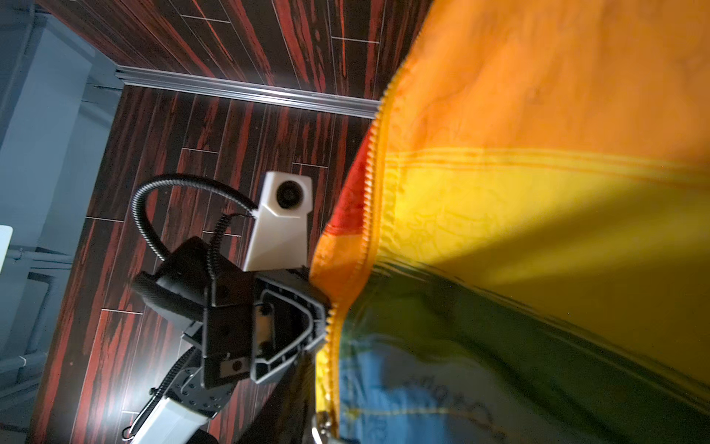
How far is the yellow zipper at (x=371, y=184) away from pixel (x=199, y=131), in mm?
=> 866 mm.
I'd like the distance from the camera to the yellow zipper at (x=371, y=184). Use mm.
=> 120 mm.
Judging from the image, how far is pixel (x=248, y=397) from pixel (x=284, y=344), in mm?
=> 679 mm.
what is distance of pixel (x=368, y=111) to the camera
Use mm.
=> 794 mm.
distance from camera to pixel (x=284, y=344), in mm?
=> 156 mm.
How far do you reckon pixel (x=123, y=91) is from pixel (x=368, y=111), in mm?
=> 780 mm.
